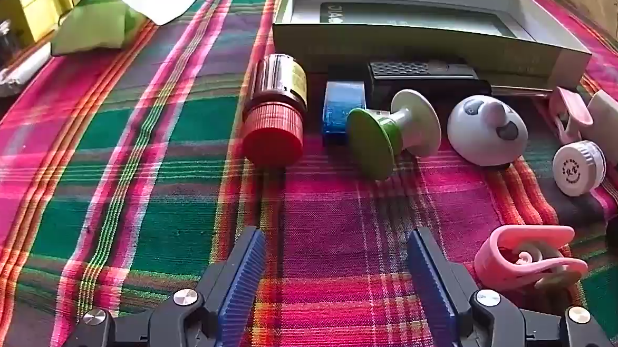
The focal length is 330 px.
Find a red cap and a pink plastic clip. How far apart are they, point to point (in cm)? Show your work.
Red cap: at (273, 143), depth ≈ 13.9 cm
Pink plastic clip: at (519, 255), depth ≈ 10.5 cm
Gap in the image plane ≈ 10.6 cm
Depth gap = 13.9 - 10.5 = 3.4 cm
Straight-line distance = sqrt(gap in the image plane^2 + depth gap^2) = sqrt(10.6^2 + 3.4^2) = 11.1 cm
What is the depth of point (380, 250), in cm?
12.4
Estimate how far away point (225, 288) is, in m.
0.079
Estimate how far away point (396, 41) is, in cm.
19.3
